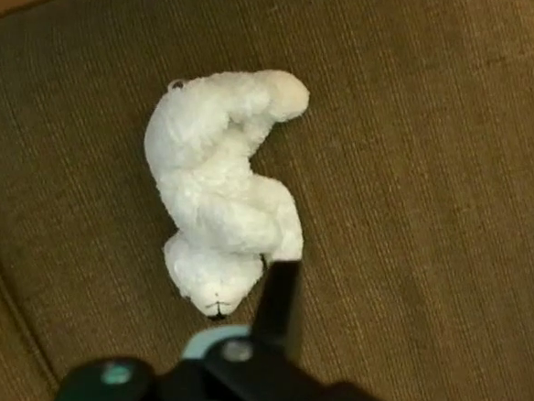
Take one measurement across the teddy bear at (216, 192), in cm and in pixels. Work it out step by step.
Actual size ~ 10.5 cm
Opposite edges: (158, 190), (292, 196)
Apparent size = sqrt((292 - 158)**2 + (196 - 190)**2) = 134 px
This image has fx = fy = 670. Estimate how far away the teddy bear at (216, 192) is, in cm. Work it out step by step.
Distance from the camera = focal length * actual size / apparent size = 670 * 10.5 / 134 = 52.5 cm
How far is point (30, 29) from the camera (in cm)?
52.3
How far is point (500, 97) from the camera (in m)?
0.57
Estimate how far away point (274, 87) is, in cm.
49.3
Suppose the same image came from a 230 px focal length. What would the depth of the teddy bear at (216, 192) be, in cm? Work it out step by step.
Distance from the camera = focal length * actual size / apparent size = 230 * 10.5 / 134 = 18.0 cm
